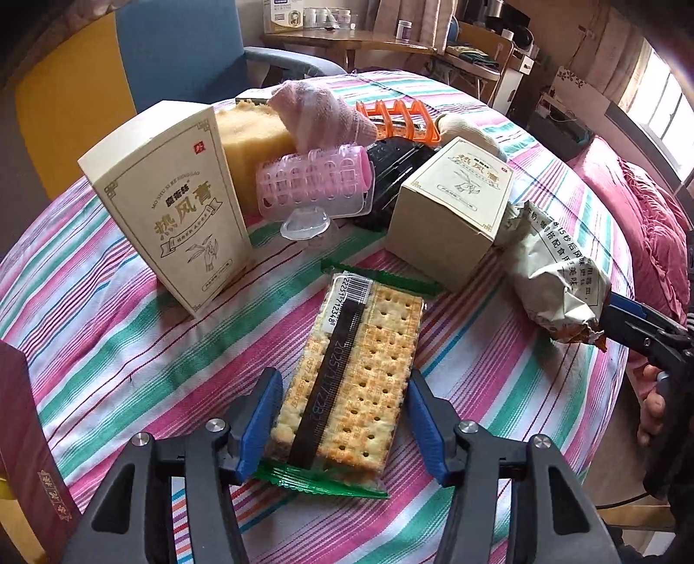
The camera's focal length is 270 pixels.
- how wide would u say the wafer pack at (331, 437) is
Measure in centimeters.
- I'd say 4.6 cm.
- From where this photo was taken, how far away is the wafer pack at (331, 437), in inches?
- Maybe 3.7 in.
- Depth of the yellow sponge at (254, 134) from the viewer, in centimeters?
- Approximately 13.4 cm.
